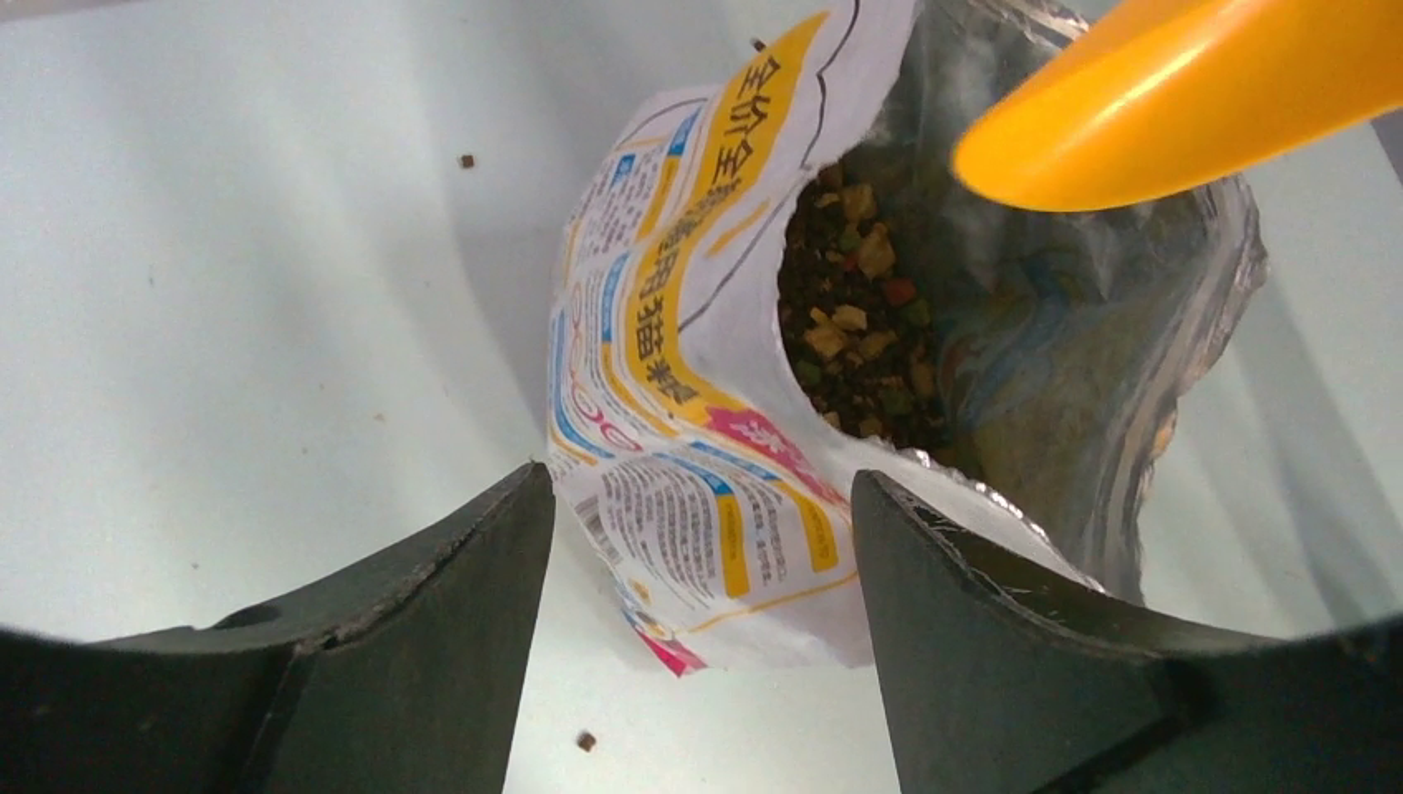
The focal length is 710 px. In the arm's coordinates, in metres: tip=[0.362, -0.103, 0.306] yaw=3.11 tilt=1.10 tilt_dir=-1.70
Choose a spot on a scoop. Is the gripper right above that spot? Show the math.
Scoop: at (1195, 86)
Spot straight below the gripper: (633, 513)
Error right in the picture ≈ 0.090 m
Error up in the picture ≈ 0.073 m
Picture right, in the arm's axes = (cos(yaw), sin(yaw)) = (cos(3.11), sin(3.11)) = (-1.000, 0.032)
Picture up, in the arm's axes = (-sin(yaw), cos(yaw)) = (-0.032, -1.000)
Move = error right × picture right + error up × picture up = 0.090 × (-1.000, 0.032) + 0.073 × (-0.032, -1.000) = (-0.092, -0.070) m
New position = tip + move = (0.362, -0.103) + (-0.092, -0.070) = (0.270, -0.173) m
Length of the move = √((-0.092)² + (-0.070)²) = 0.116 m
Lined up (within 0.02 m)? 0.116 ≥ 0.02, so no
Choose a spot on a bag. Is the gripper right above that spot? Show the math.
Bag: at (1089, 305)
Spot straight below the gripper: (633, 513)
Error right in the picture ≈ 0.169 m
Error up in the picture ≈ 0.077 m
Picture right, in the arm's axes = (cos(yaw), sin(yaw)) = (cos(3.11), sin(3.11)) = (-1.000, 0.032)
Picture up, in the arm's axes = (-sin(yaw), cos(yaw)) = (-0.032, -1.000)
Move = error right × picture right + error up × picture up = 0.169 × (-1.000, 0.032) + 0.077 × (-0.032, -1.000) = (-0.171, -0.072) m
New position = tip + move = (0.362, -0.103) + (-0.171, -0.072) = (0.191, -0.175) m
Length of the move = √((-0.171)² + (-0.072)²) = 0.186 m
Lined up (within 0.02 m)? 0.186 ≥ 0.02, so no
